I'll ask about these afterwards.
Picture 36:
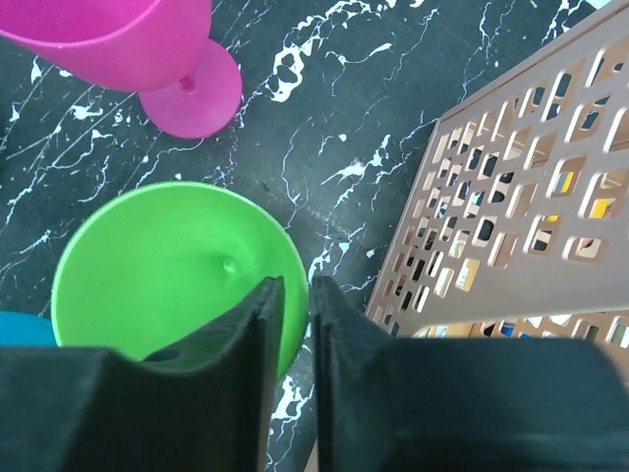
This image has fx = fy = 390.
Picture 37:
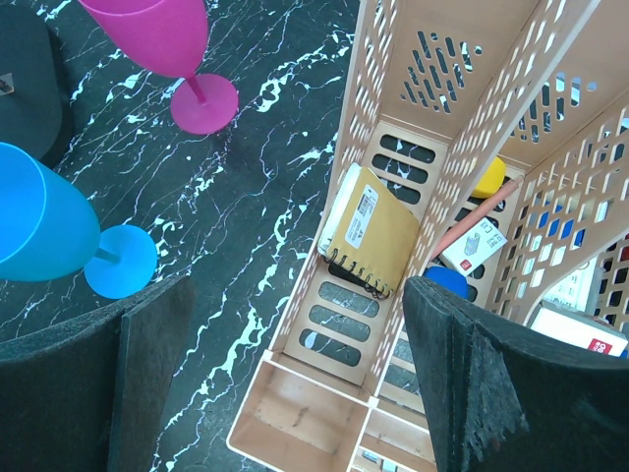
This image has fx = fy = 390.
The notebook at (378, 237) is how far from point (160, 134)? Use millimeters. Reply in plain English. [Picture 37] The direct distance between point (160, 134) and the notebook at (378, 237) works out to 264 millimeters.
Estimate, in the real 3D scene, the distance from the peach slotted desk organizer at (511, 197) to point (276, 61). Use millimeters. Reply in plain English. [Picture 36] In the real scene, the peach slotted desk organizer at (511, 197) and point (276, 61) are separated by 204 millimeters, point to point.
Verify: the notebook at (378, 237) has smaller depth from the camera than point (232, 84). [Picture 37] Yes
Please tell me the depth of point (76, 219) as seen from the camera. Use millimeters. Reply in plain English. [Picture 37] The z-distance from the camera to point (76, 219) is 252 millimeters.
